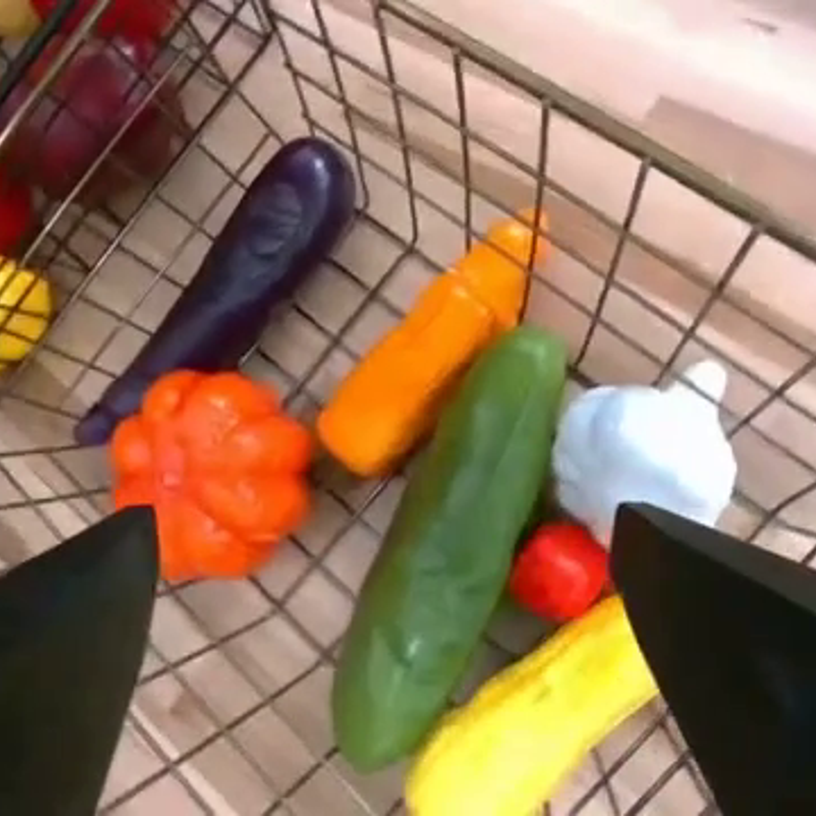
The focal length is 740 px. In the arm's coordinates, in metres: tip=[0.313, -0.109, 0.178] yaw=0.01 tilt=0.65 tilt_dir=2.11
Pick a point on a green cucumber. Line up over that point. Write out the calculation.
Green cucumber: pixel (452, 545)
Going straight down, the gripper lands at: (522, 547)
Offset right in the image ≈ -0.022 m
Offset up in the image ≈ 0.001 m
Image right, in the arm's axes = (cos(yaw), sin(yaw)) = (cos(0.01), sin(0.01)) = (1.000, 0.010)
Image up, in the arm's axes = (-sin(yaw), cos(yaw)) = (-0.010, 1.000)
Move = offset right × image right + offset up × image up = -0.022 × (1.000, 0.010) + 0.001 × (-0.010, 1.000) = (-0.022, 0.001) m
Goal = tip + move = (0.313, -0.109) + (-0.022, 0.001) = (0.291, -0.108) m
Length of the move = √((-0.022)² + 0.001²) = 0.022 m
Lined up before the move (within 0.02 m)? 0.022 ≥ 0.02, so no
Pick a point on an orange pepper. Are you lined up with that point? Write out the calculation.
Orange pepper: pixel (207, 472)
Going straight down, the gripper lands at: (522, 547)
Offset right in the image ≈ -0.105 m
Offset up in the image ≈ 0.026 m
Image right, in the arm's axes = (cos(yaw), sin(yaw)) = (cos(0.01), sin(0.01)) = (1.000, 0.010)
Image up, in the arm's axes = (-sin(yaw), cos(yaw)) = (-0.010, 1.000)
Move = offset right × image right + offset up × image up = -0.105 × (1.000, 0.010) + 0.026 × (-0.010, 1.000) = (-0.105, 0.025) m
Goal = tip + move = (0.313, -0.109) + (-0.105, 0.025) = (0.208, -0.084) m
Length of the move = √((-0.105)² + 0.025²) = 0.108 m
Lined up (within 0.02 m)? 0.108 ≥ 0.02, so no
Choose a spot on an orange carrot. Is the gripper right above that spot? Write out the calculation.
Orange carrot: pixel (440, 341)
Going straight down, the gripper lands at: (522, 547)
Offset right in the image ≈ -0.025 m
Offset up in the image ≈ 0.075 m
Image right, in the arm's axes = (cos(yaw), sin(yaw)) = (cos(0.01), sin(0.01)) = (1.000, 0.010)
Image up, in the arm's axes = (-sin(yaw), cos(yaw)) = (-0.010, 1.000)
Move = offset right × image right + offset up × image up = -0.025 × (1.000, 0.010) + 0.075 × (-0.010, 1.000) = (-0.026, 0.075) m
Goal = tip + move = (0.313, -0.109) + (-0.026, 0.075) = (0.287, -0.034) m
Length of the move = √((-0.026)² + 0.075²) = 0.079 m
Lined up (within 0.02 m)? 0.079 ≥ 0.02, so no
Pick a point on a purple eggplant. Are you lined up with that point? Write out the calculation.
Purple eggplant: pixel (248, 270)
Going straight down, the gripper lands at: (522, 547)
Offset right in the image ≈ -0.102 m
Offset up in the image ≈ 0.111 m
Image right, in the arm's axes = (cos(yaw), sin(yaw)) = (cos(0.01), sin(0.01)) = (1.000, 0.010)
Image up, in the arm's axes = (-sin(yaw), cos(yaw)) = (-0.010, 1.000)
Move = offset right × image right + offset up × image up = -0.102 × (1.000, 0.010) + 0.111 × (-0.010, 1.000) = (-0.103, 0.110) m
Goal = tip + move = (0.313, -0.109) + (-0.103, 0.110) = (0.210, 0.001) m
Length of the move = √((-0.103)² + 0.110²) = 0.151 m
Lined up (within 0.02 m)? 0.151 ≥ 0.02, so no
